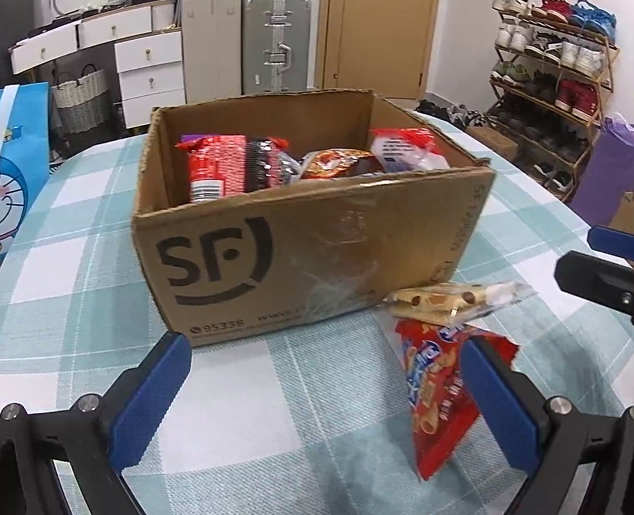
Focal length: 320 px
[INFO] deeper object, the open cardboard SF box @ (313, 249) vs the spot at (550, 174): The spot at (550, 174)
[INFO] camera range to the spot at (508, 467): 17.7 centimetres
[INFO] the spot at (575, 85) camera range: 129.4 centimetres
